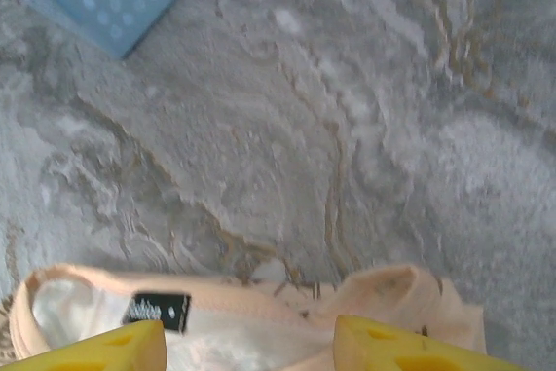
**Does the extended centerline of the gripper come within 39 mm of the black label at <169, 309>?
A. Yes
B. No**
B

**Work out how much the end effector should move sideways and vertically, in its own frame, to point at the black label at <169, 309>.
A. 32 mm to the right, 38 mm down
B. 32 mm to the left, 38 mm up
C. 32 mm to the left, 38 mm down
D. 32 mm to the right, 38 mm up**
C

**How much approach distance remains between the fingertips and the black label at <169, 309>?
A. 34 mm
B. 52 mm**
B

